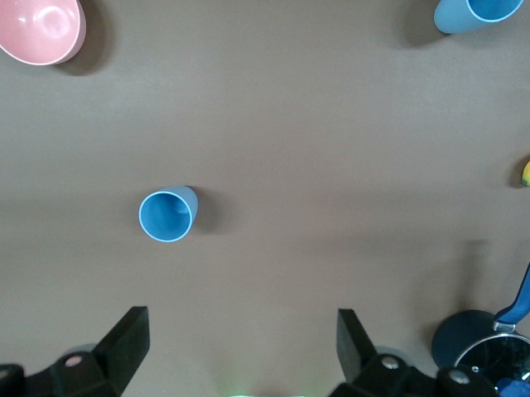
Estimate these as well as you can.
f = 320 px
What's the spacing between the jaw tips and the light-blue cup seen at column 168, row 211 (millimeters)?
Roughly 422 millimeters.
